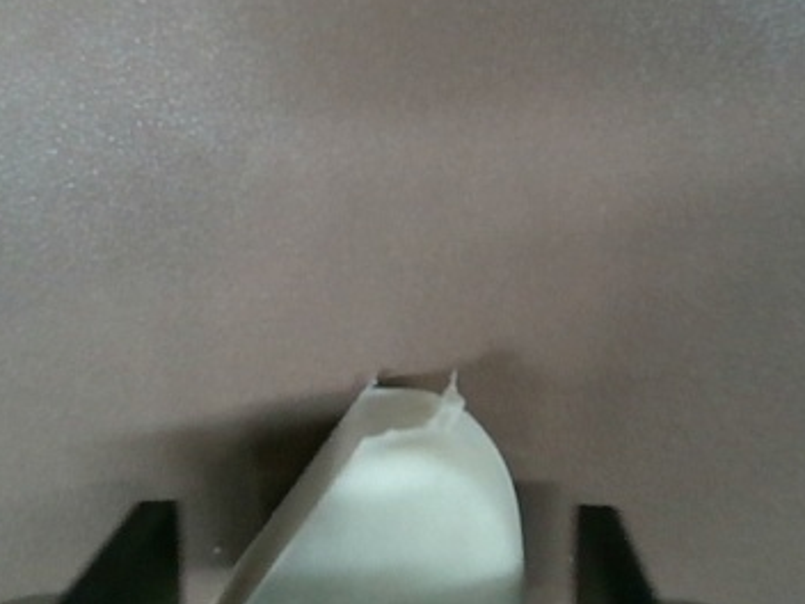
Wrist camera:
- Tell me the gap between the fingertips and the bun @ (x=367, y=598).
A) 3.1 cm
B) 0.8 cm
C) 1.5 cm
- A
